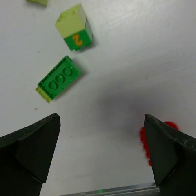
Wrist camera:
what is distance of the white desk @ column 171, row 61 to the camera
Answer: roughly 22 cm
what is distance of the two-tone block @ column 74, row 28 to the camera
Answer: roughly 20 cm
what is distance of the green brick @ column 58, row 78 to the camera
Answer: roughly 24 cm
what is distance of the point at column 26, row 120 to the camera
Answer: roughly 31 cm
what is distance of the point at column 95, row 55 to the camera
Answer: roughly 24 cm
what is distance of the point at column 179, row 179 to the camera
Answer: roughly 7 cm
